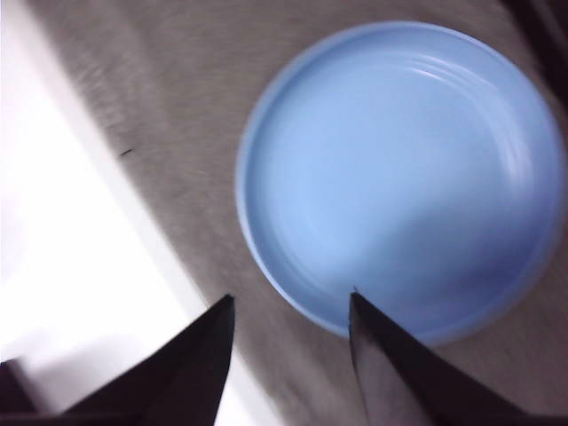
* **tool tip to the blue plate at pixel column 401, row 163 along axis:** 15 centimeters
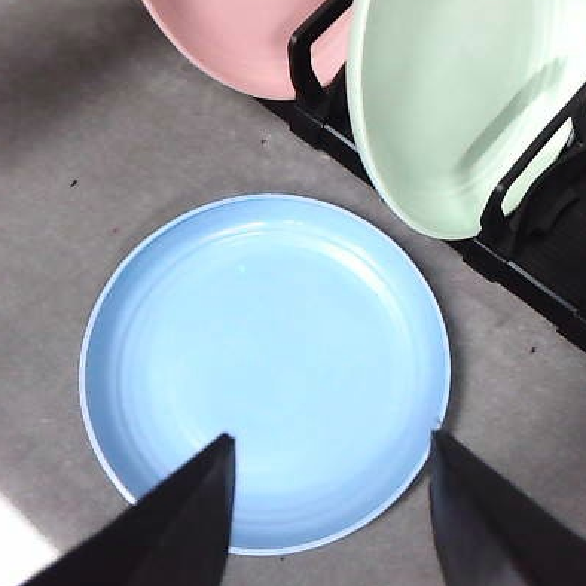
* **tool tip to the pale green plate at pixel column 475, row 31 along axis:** 30 centimeters
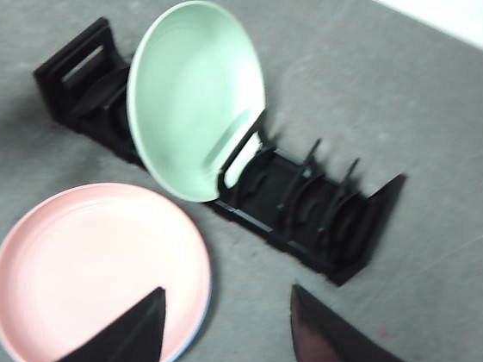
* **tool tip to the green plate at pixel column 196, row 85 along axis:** 34 centimeters
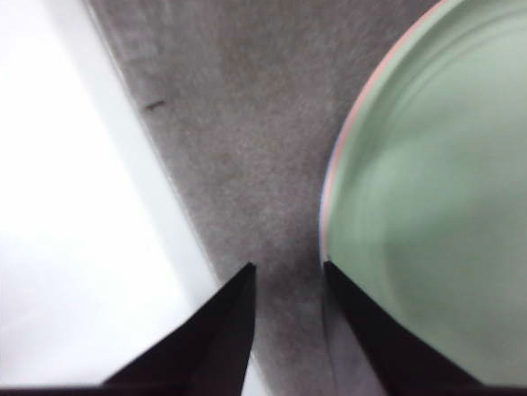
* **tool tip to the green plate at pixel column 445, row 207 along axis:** 6 centimeters
